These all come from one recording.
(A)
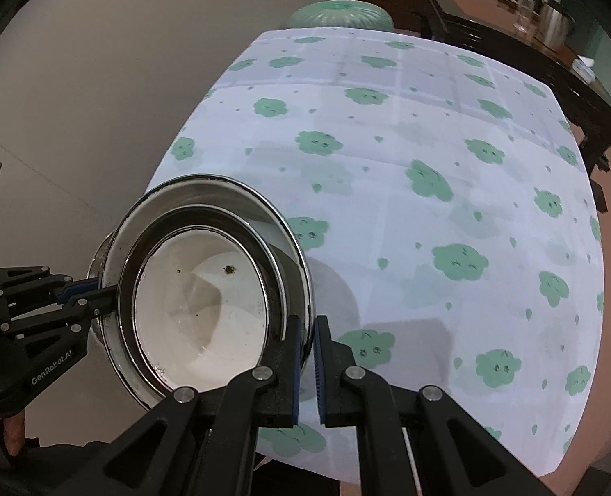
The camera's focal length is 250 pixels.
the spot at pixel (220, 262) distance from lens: 7 inches
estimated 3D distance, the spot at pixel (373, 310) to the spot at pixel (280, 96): 14 inches
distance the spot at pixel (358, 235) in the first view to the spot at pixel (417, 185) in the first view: 4 inches
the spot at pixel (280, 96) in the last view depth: 15 inches
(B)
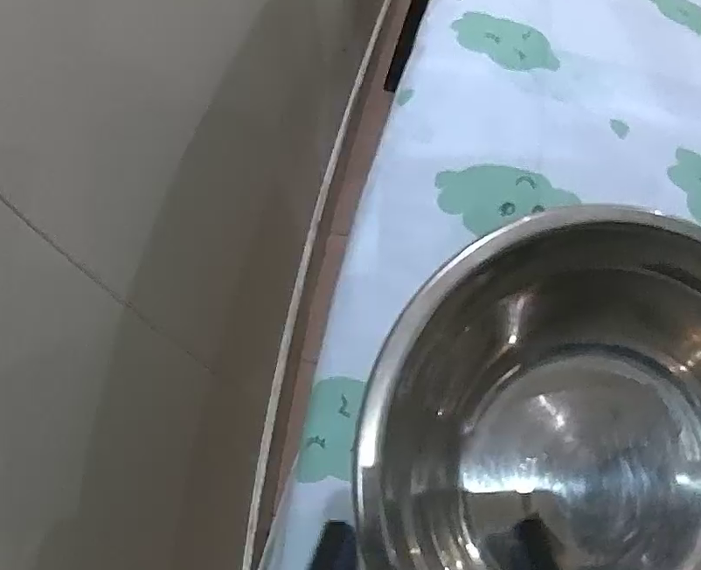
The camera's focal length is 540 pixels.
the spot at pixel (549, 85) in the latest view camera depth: 11 inches
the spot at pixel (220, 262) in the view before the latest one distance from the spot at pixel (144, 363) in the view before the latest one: 4 inches
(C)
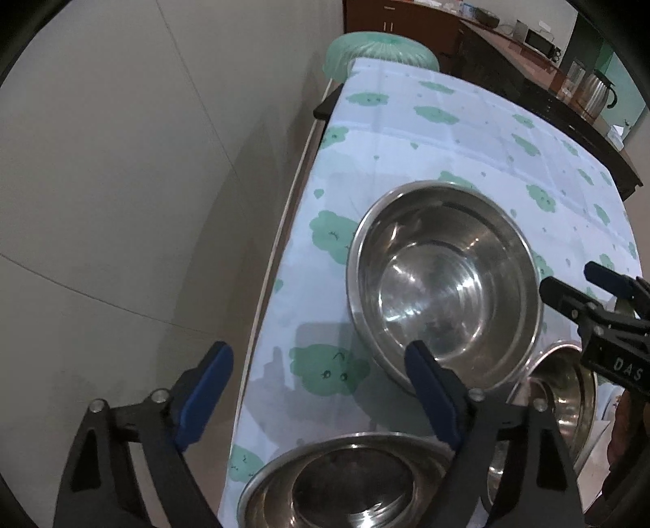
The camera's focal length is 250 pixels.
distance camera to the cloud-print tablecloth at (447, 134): 11 inches
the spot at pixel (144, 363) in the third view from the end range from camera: 5 inches
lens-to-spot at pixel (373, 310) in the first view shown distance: 10 inches
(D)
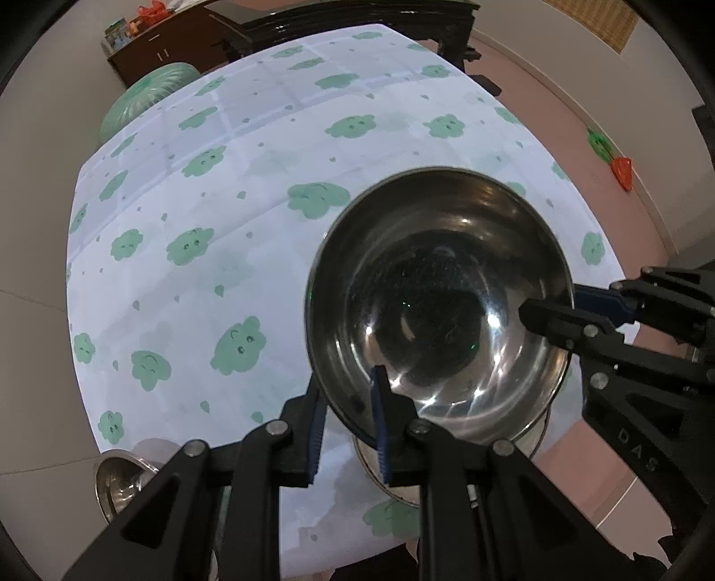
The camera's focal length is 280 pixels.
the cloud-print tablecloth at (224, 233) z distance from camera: 11 inches
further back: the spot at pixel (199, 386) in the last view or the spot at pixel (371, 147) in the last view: The spot at pixel (371, 147) in the last view
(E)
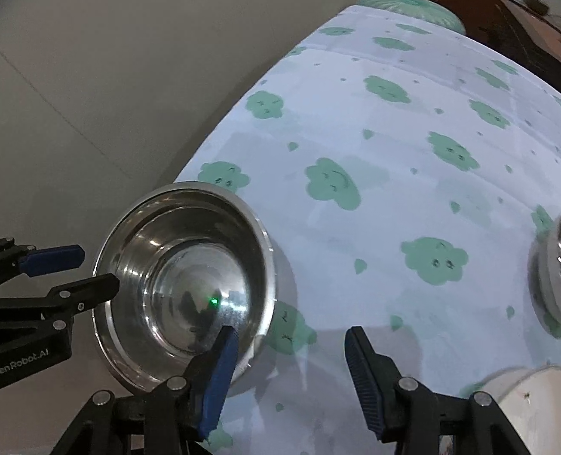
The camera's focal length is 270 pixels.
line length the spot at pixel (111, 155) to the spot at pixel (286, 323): 18 inches
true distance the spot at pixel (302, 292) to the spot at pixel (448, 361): 6 inches
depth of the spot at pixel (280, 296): 9 inches
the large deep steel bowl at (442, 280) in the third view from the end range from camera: 9 inches
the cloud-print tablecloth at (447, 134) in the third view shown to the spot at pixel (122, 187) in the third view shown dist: 18 inches
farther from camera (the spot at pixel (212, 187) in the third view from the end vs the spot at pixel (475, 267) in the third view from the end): The spot at pixel (212, 187) in the third view from the end
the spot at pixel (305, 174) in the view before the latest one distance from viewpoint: 11 inches
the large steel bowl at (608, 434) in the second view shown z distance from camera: 7 inches
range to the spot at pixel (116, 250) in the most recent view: 8 inches
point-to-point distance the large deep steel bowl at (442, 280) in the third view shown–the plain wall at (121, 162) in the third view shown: 17 inches
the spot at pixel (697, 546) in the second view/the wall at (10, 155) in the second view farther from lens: The wall at (10, 155) in the second view
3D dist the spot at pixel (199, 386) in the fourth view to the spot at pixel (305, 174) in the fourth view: 10 inches
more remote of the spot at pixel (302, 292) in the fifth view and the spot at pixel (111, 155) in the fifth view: The spot at pixel (111, 155) in the fifth view
